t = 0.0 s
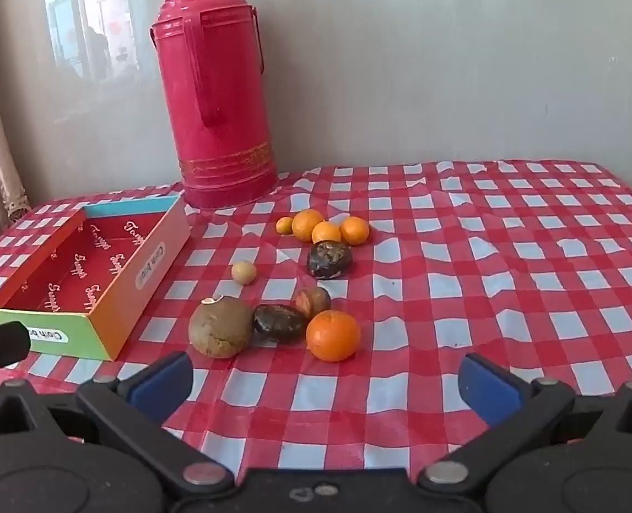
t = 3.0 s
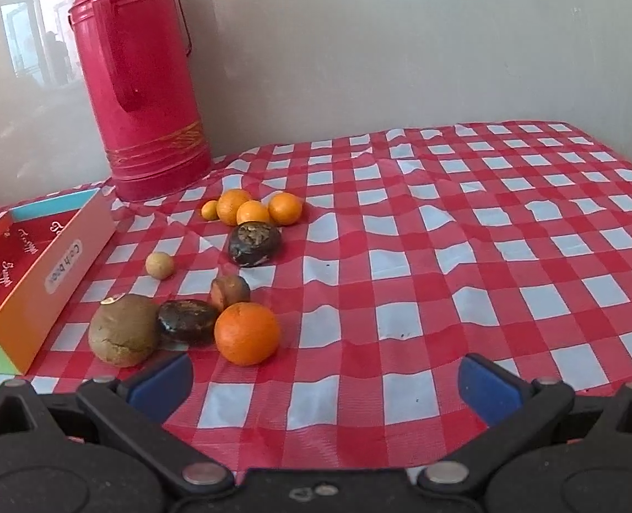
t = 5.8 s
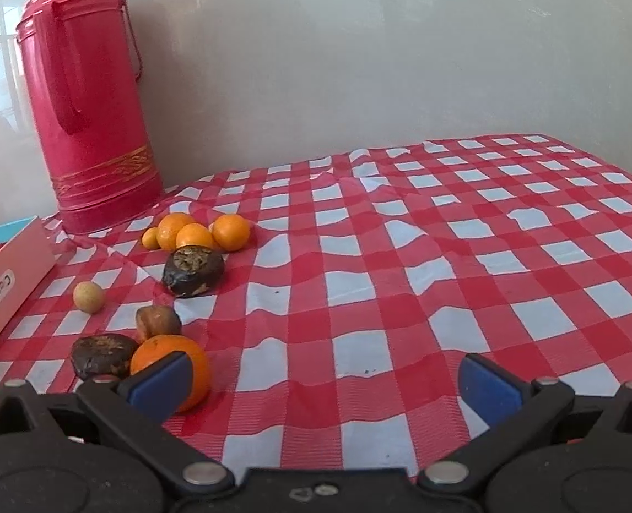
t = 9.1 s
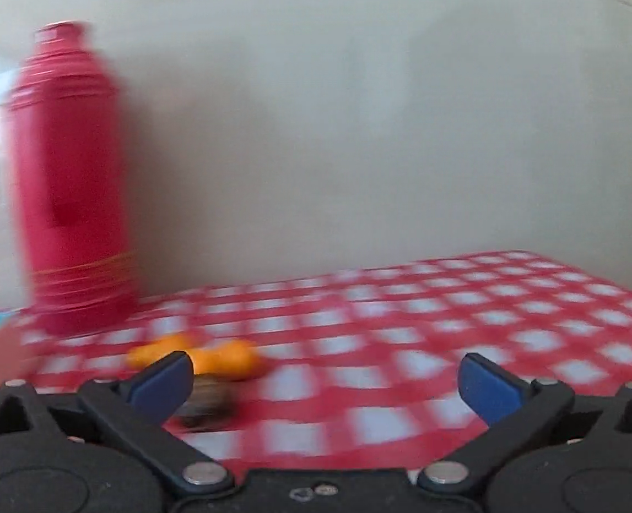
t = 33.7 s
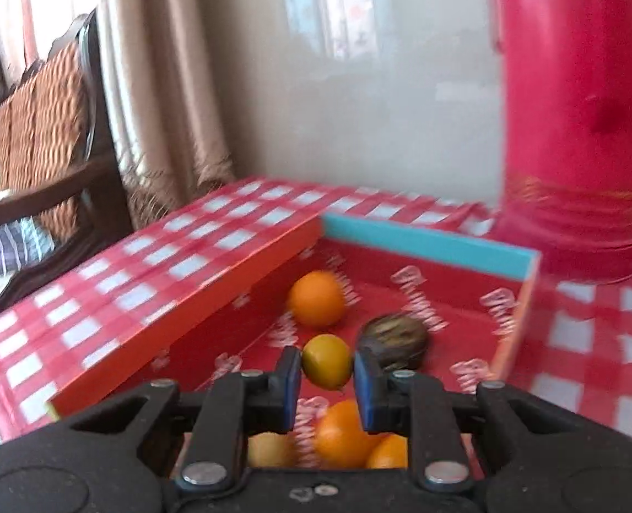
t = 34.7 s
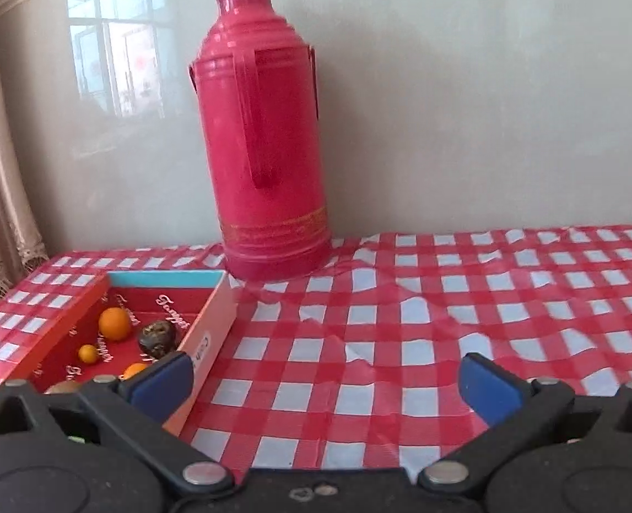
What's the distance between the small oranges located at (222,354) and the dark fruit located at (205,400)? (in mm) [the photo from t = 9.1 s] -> 60 mm
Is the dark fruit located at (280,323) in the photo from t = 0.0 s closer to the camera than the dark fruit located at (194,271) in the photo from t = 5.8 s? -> no
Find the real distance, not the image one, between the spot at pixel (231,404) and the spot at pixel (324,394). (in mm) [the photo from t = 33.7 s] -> 155 mm
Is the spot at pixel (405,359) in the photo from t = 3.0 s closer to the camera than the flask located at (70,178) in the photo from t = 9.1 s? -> yes
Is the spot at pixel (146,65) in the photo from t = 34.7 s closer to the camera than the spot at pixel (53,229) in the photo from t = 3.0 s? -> no
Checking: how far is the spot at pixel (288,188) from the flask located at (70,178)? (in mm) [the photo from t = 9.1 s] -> 286 mm
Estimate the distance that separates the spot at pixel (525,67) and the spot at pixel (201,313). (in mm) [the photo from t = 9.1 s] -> 619 mm
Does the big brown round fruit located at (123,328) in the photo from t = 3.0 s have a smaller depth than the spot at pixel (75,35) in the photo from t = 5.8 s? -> yes
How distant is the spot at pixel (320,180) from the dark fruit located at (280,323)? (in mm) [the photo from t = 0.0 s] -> 345 mm
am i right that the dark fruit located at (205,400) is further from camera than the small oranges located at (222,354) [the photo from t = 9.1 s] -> no
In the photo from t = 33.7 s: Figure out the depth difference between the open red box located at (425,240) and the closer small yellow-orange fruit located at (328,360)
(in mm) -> 145 mm
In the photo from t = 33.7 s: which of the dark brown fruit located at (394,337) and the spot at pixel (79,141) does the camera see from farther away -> the spot at pixel (79,141)
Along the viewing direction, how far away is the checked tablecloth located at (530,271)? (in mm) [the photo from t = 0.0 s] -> 374 mm
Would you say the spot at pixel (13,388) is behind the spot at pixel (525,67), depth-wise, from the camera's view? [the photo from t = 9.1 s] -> no
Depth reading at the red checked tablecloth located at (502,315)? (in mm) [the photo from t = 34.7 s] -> 394 mm
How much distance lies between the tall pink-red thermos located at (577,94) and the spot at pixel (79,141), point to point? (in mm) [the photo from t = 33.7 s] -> 826 mm
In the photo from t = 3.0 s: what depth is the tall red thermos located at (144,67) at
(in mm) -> 425 mm
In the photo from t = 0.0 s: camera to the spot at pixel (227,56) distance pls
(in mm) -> 483 mm
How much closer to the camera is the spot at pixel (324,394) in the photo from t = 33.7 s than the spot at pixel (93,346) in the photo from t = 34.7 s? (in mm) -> 187 mm
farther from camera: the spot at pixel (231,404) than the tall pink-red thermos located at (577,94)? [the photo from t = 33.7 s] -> no
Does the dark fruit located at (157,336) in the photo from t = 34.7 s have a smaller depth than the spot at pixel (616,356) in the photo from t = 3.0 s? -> no
